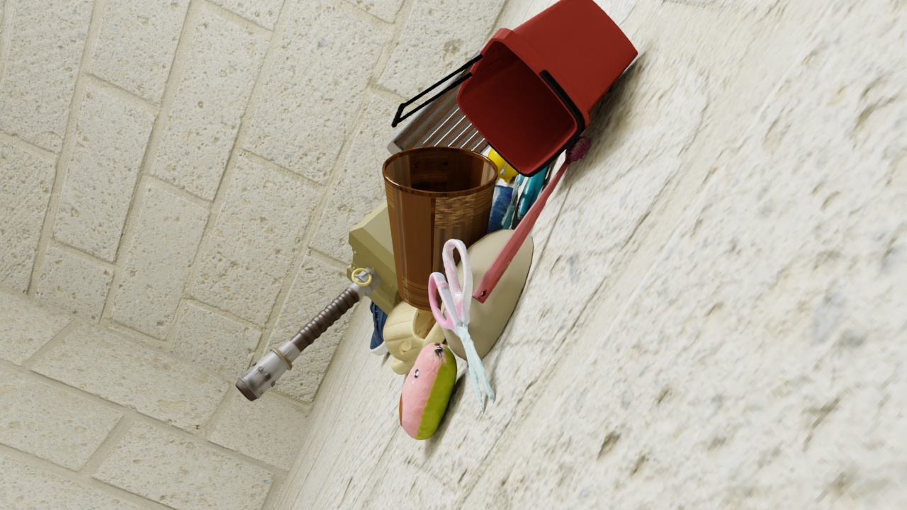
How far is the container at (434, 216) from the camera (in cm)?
78.4
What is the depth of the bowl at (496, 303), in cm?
69.7
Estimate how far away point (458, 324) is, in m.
0.601
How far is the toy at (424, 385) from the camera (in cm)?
71.2
